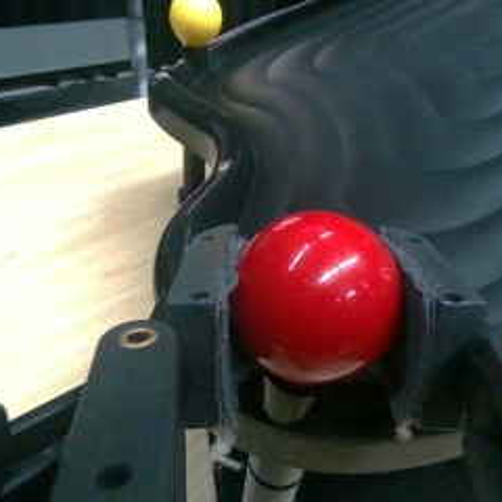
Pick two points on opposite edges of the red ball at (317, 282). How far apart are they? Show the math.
Physical span ≈ 3.3 cm
Edges: (317, 212), (317, 383)
Span in the image = 383 − 212 = 171 px
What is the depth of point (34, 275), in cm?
28.0
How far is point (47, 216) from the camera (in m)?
0.33
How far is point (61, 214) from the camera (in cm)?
33.1
